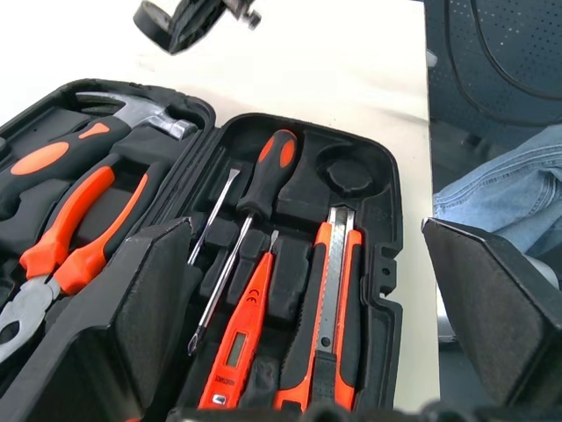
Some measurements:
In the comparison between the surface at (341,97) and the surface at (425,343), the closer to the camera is the surface at (425,343).
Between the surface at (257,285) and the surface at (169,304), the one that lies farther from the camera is the surface at (257,285).
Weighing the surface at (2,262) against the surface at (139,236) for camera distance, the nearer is the surface at (139,236).
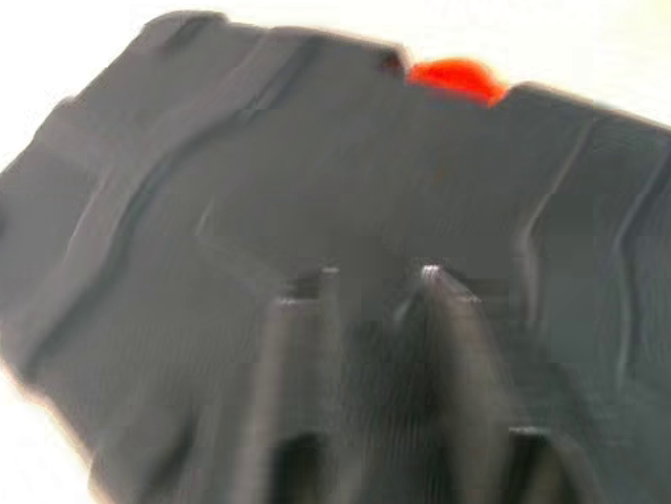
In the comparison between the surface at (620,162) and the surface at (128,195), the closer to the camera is the surface at (620,162).
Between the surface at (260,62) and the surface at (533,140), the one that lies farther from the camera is the surface at (260,62).
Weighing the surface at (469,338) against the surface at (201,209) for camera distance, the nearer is the surface at (469,338).
